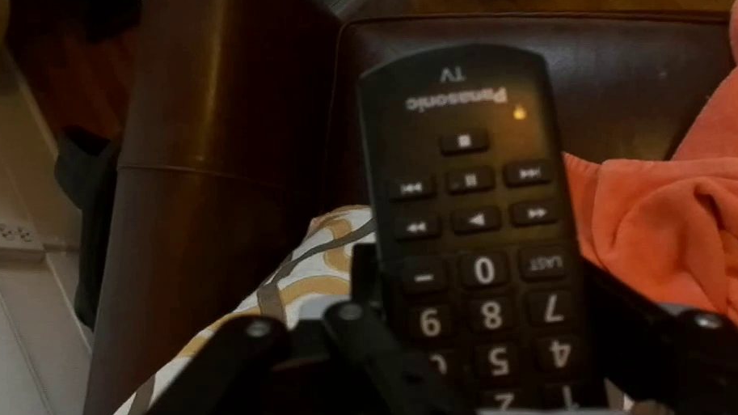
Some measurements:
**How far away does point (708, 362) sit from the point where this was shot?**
About 101 millimetres

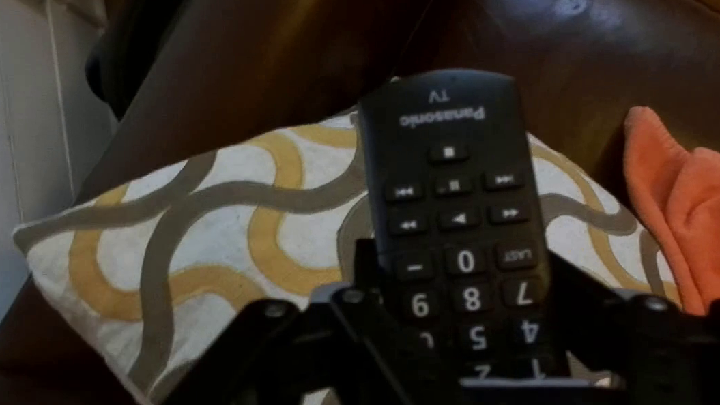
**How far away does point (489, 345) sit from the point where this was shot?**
About 132 millimetres

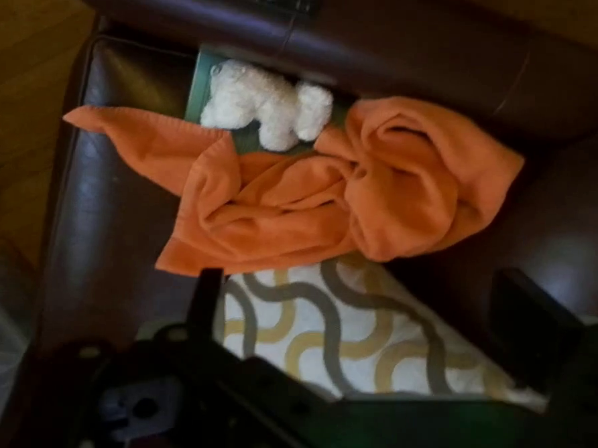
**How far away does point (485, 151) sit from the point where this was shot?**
About 605 millimetres

